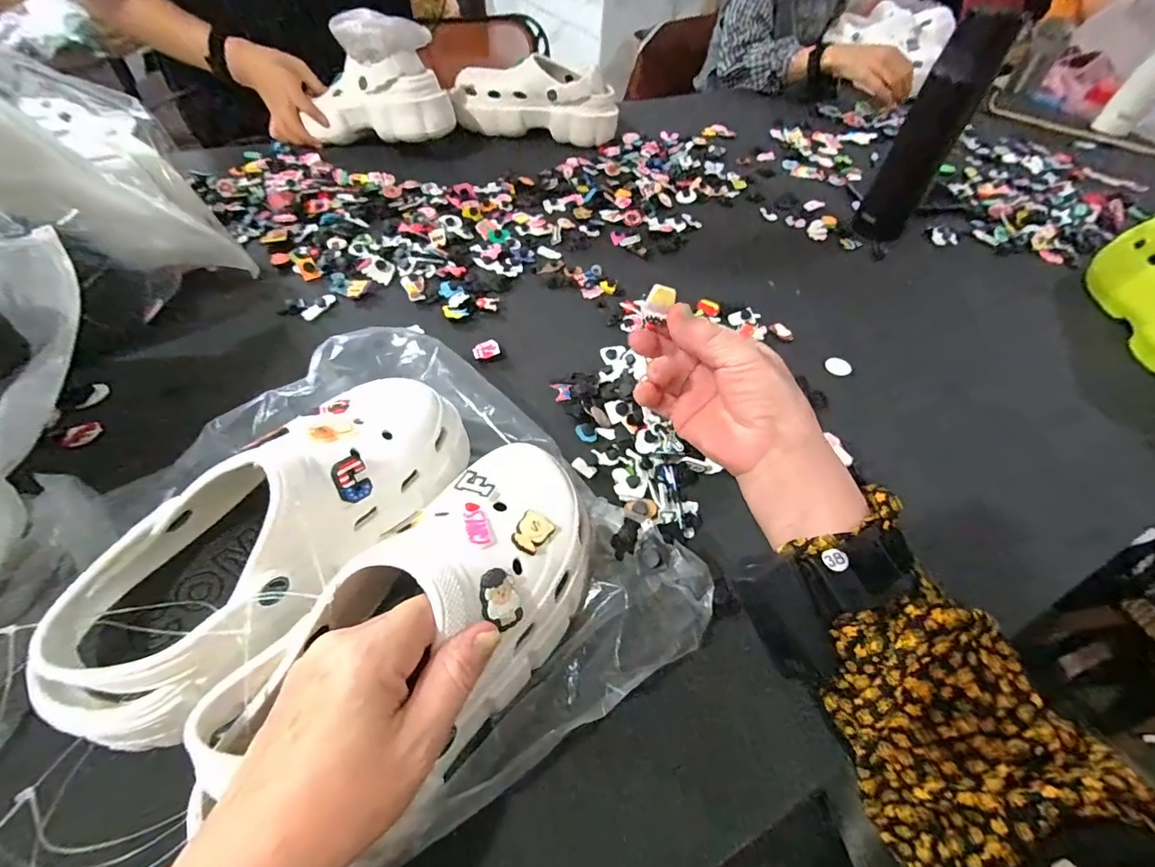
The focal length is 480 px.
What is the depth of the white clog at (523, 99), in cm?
76.7
